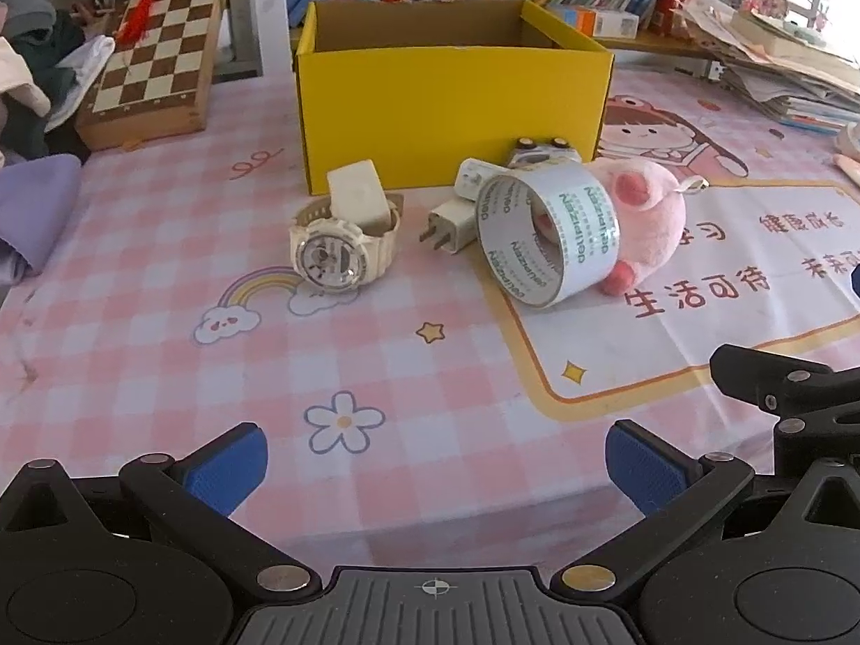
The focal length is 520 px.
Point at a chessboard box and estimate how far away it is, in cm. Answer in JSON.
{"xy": [158, 56], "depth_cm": 47.6}
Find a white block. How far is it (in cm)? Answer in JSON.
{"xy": [358, 196], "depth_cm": 31.1}
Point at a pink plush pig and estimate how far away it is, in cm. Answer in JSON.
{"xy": [642, 210], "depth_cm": 29.8}
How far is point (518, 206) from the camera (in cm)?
31.2
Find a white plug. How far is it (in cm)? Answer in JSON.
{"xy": [452, 229], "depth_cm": 34.1}
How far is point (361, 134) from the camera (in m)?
0.372
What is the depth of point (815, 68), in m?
0.560
